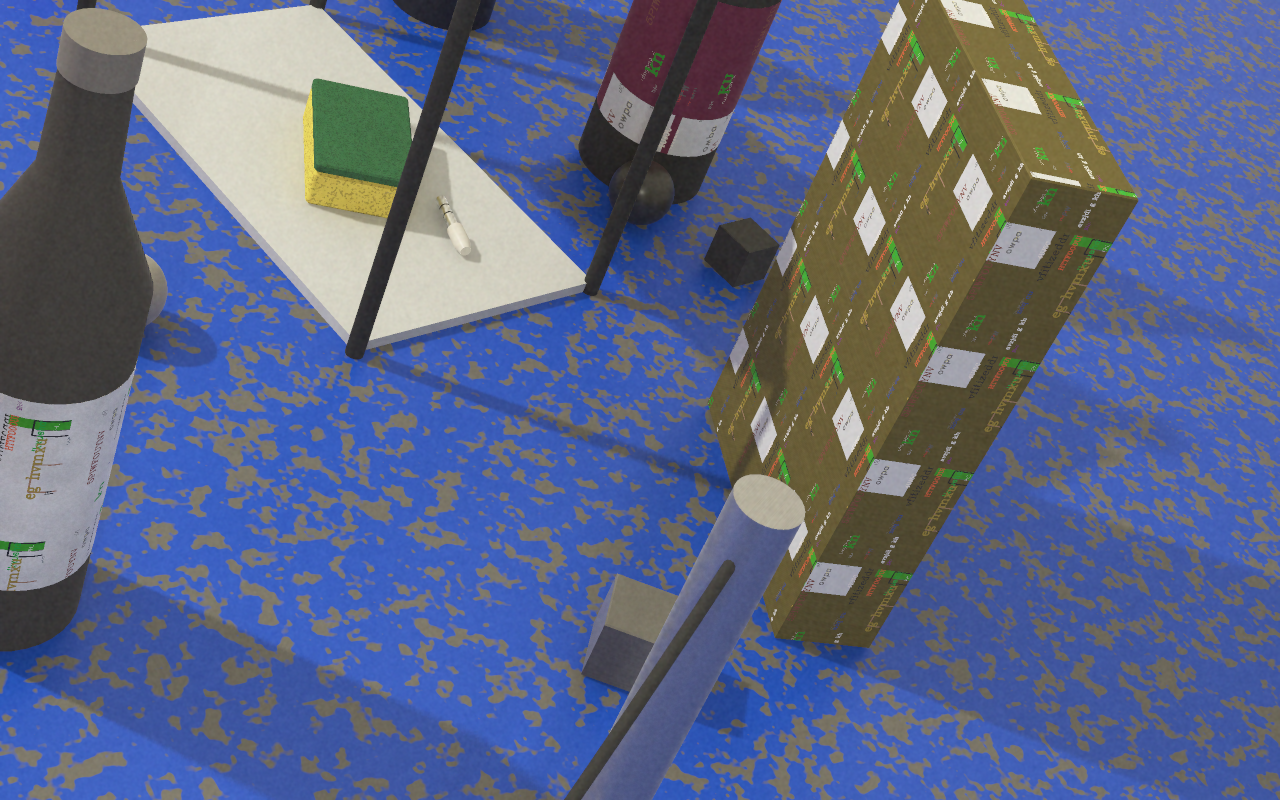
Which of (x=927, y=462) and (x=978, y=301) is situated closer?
(x=978, y=301)

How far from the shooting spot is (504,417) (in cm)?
112.7

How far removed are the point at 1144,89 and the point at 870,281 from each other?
2.691 ft

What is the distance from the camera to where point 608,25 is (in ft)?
4.94

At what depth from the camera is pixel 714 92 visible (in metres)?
1.29

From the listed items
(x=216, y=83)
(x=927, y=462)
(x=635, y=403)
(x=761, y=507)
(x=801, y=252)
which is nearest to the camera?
(x=761, y=507)

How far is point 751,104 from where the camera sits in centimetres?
148.9

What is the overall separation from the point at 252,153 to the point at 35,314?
18.22 inches

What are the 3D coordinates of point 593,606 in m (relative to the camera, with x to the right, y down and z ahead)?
(-0.024, 0.106, 1.038)

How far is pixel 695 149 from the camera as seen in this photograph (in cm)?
132.3

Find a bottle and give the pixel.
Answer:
[67, 326]

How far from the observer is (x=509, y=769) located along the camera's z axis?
3.079ft

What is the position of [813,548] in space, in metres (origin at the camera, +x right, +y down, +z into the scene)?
(0.089, 0.076, 1.036)

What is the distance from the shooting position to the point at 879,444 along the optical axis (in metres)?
0.98

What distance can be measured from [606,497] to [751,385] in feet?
0.35

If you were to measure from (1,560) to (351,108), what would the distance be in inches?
18.37

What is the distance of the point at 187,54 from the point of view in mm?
1278

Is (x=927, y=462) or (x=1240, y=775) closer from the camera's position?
(x=927, y=462)
